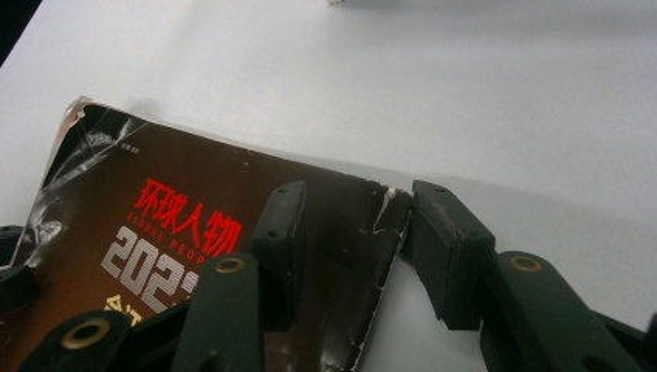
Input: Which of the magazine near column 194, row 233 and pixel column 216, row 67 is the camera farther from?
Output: Pixel column 216, row 67
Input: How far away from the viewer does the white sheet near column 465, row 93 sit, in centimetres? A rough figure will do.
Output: Around 12 centimetres
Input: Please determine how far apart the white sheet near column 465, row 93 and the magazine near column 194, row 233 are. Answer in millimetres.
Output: Around 121 millimetres
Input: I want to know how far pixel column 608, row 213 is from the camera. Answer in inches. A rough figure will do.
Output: Around 4 inches
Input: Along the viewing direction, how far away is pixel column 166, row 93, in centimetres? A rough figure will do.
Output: Around 21 centimetres
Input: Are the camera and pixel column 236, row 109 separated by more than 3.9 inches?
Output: Yes
